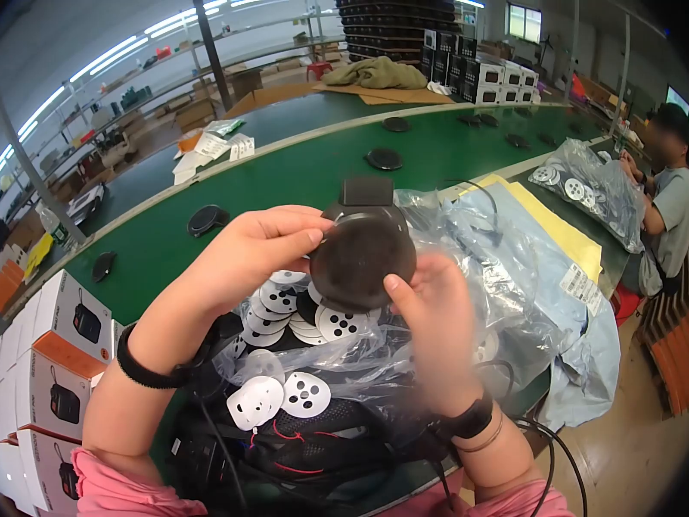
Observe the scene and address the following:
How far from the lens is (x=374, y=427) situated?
0.815 feet

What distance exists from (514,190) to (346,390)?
55.2 cm

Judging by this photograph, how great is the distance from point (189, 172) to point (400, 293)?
30.13 inches

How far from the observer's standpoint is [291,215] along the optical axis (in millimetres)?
197

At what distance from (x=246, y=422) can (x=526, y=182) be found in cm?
78.8

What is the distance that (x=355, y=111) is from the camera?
85.9 cm

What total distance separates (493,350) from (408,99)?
0.98 metres

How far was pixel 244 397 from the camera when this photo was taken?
0.27 meters

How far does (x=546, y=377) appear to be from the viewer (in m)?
0.28

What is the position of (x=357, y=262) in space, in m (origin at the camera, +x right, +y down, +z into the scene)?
(0.011, 0.003, 0.219)

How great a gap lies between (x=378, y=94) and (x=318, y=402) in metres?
1.10

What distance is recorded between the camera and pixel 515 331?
10.67 inches

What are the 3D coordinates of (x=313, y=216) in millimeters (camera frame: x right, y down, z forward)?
(-25, -34, 209)

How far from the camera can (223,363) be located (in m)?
0.29

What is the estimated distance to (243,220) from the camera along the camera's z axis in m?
0.18

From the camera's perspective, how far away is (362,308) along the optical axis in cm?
24.1

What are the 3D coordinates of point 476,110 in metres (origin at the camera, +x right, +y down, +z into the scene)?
(0.591, -0.653, 0.930)

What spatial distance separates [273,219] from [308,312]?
0.18 metres
